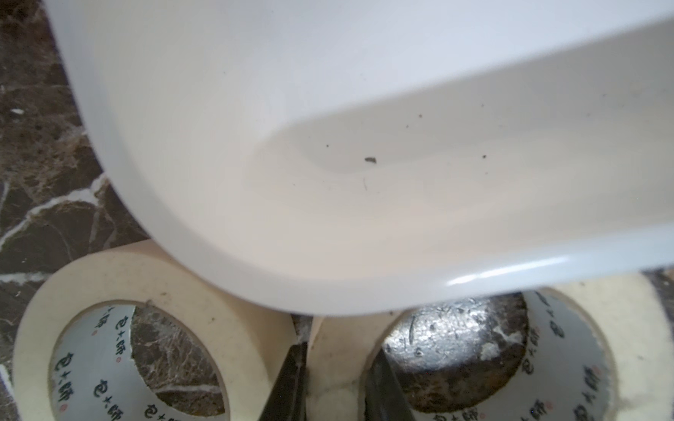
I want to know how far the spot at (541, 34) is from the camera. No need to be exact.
0.10 meters.
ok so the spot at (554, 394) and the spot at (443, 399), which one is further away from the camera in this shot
The spot at (443, 399).
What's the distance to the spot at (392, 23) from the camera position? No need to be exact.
0.11 meters.
